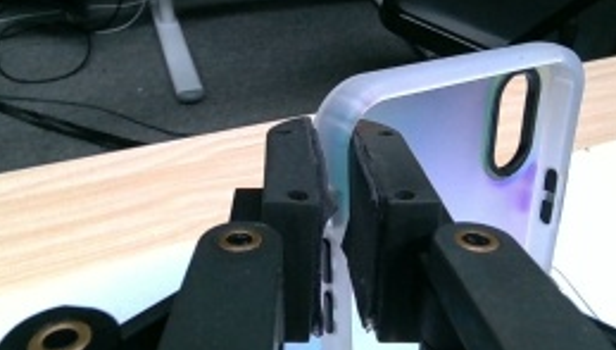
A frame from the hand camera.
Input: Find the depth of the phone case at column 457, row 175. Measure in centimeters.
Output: 13.8 centimeters
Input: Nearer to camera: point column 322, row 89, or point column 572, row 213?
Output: point column 572, row 213
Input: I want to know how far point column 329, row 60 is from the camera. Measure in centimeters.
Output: 153.5 centimeters
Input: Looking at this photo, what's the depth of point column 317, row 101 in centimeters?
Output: 139.3 centimeters
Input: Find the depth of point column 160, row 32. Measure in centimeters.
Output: 149.6 centimeters
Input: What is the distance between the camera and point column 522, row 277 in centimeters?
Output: 6.4 centimeters
